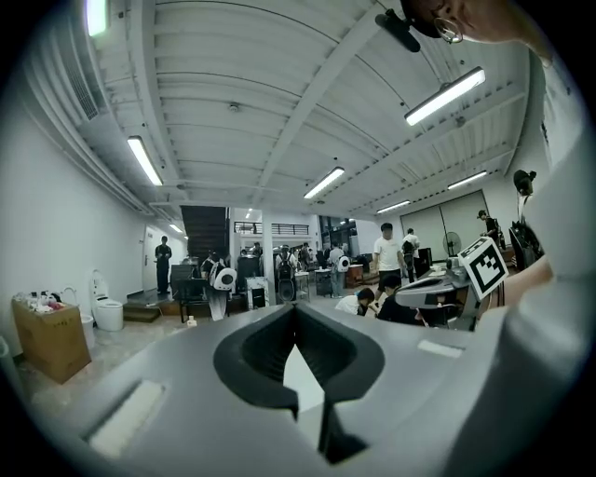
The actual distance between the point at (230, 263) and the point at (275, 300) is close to 136 centimetres.
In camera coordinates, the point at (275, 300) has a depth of 303 centimetres.
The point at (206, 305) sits 234 centimetres from the camera.
